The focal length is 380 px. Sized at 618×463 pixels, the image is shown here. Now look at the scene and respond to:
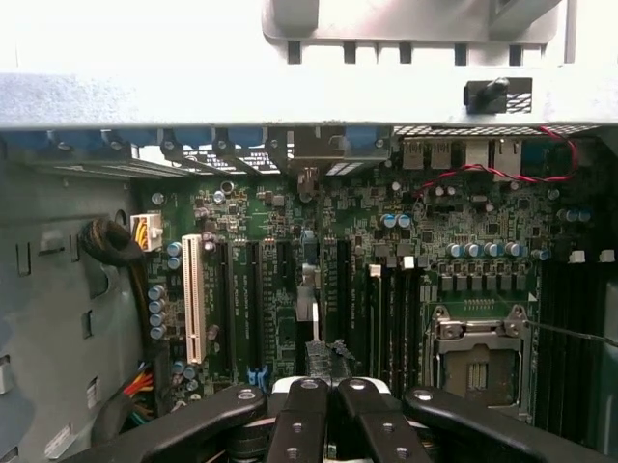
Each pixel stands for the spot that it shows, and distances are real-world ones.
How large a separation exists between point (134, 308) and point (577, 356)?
12.37 inches

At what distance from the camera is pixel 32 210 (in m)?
0.16

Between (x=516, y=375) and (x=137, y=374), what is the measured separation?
25.8 cm

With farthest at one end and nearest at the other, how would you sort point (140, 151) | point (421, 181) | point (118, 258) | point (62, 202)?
point (421, 181) > point (118, 258) > point (62, 202) > point (140, 151)

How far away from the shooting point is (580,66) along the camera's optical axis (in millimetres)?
107

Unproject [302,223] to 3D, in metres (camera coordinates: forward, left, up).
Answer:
(0.259, 0.004, 0.009)

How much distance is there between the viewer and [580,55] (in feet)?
0.88

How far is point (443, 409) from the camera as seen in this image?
0.306 ft

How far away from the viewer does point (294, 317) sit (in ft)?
0.87

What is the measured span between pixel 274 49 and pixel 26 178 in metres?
0.17

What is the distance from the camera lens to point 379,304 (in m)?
0.23

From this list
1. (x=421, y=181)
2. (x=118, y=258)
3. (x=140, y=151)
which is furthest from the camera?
(x=421, y=181)

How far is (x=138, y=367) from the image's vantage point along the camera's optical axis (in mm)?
241

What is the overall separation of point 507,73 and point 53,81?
0.13 m

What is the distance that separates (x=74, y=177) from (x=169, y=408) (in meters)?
0.17

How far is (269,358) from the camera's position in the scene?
267 millimetres

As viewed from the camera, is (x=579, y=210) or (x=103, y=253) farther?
(x=579, y=210)

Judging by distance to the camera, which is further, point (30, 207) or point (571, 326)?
point (571, 326)

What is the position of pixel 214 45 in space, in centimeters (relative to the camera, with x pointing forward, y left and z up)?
(26.0, 6.4, 13.1)

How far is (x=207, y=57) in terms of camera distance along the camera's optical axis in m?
0.26

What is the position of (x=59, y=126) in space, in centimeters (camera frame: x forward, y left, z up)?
(10.7, 7.1, 3.1)

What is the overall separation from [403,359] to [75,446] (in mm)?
200

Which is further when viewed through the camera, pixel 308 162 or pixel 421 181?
pixel 421 181
